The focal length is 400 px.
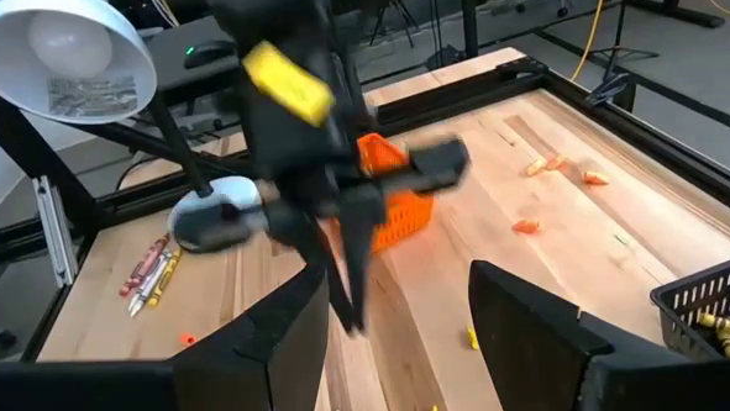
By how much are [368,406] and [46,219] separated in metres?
0.503

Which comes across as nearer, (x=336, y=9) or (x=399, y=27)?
(x=336, y=9)

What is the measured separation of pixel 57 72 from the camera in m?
0.362

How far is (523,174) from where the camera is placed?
18.99 inches

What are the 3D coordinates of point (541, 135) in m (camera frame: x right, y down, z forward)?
(0.237, -0.095, 0.535)

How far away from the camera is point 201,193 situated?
21.61 inches

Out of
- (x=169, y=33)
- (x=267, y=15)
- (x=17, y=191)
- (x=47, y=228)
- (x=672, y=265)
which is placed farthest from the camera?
(x=17, y=191)

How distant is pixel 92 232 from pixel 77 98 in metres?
0.294

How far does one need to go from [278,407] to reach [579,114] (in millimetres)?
601

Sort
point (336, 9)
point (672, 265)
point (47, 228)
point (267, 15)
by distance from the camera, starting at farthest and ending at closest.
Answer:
point (336, 9) > point (47, 228) > point (672, 265) > point (267, 15)

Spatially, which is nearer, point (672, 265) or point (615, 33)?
point (672, 265)

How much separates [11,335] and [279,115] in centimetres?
209.6

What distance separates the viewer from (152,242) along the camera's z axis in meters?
0.551

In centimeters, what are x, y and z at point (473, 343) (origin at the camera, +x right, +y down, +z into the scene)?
(9.0, 11.5, 33.0)

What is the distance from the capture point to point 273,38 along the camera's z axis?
215mm

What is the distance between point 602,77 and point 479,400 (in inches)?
98.38

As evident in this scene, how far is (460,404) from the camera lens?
0.299 meters

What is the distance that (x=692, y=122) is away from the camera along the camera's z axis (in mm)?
1798

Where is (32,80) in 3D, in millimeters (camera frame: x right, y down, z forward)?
(-298, -112, 357)

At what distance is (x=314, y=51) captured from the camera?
216 mm

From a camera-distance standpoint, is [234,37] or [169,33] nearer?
[234,37]

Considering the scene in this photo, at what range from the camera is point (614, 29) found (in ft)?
8.819

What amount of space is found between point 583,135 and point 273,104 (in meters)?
0.457
